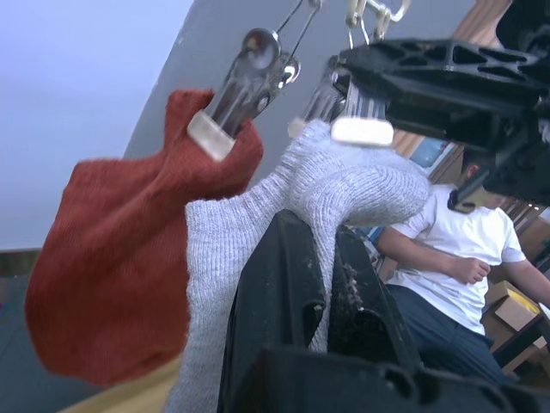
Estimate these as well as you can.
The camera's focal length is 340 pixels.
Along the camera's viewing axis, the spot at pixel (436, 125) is 4.9in out.
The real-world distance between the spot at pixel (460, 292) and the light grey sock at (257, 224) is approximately 42.3in.
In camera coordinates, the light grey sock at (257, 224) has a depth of 4.2in.
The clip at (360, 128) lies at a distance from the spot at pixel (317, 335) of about 2.7in.
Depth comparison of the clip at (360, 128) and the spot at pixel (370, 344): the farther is the clip at (360, 128).
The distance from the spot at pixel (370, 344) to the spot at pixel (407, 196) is 2.0in.
